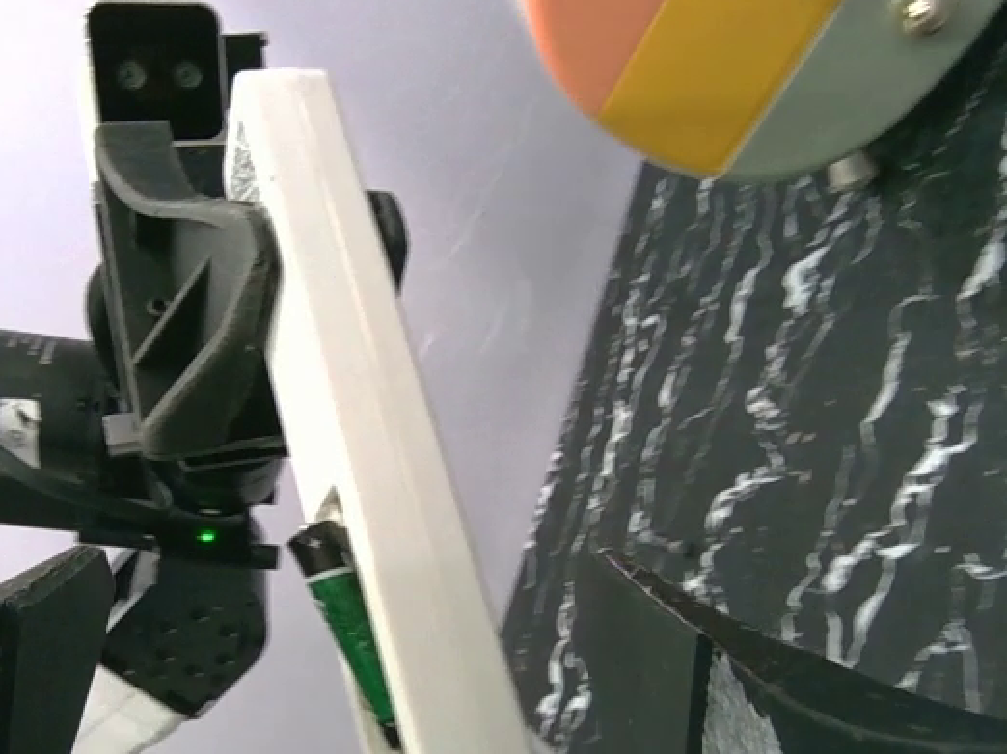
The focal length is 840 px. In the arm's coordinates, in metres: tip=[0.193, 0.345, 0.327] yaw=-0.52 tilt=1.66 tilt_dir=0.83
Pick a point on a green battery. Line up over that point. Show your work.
Green battery: pixel (317, 542)
Going straight down, the gripper lands at: (339, 568)
Offset right in the picture ≈ 0.001 m
Offset up in the picture ≈ 0.004 m
Picture right, in the arm's axes = (cos(yaw), sin(yaw)) = (cos(-0.52), sin(-0.52)) = (0.868, -0.497)
Picture up, in the arm's axes = (-sin(yaw), cos(yaw)) = (0.497, 0.868)
Move = offset right × picture right + offset up × picture up = 0.001 × (0.868, -0.497) + 0.004 × (0.497, 0.868) = (0.003, 0.003) m
Goal = tip + move = (0.193, 0.345) + (0.003, 0.003) = (0.196, 0.348) m
Length of the move = √(0.003² + 0.003²) = 0.004 m
Lined up already (within 0.02 m)? 0.004 < 0.02, so yes
